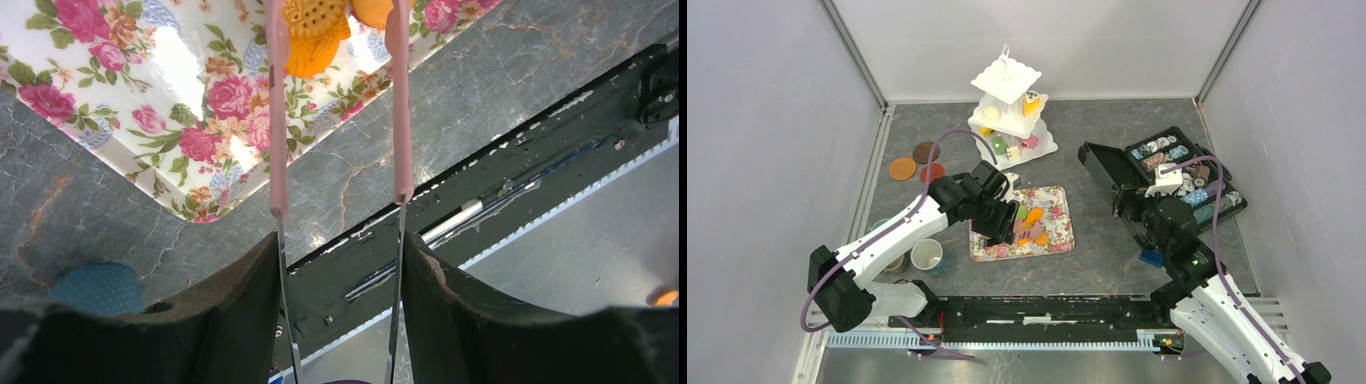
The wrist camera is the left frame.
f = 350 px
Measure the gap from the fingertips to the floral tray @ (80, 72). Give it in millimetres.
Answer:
185 mm.
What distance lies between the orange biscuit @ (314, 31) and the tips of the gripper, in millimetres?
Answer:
123 mm.
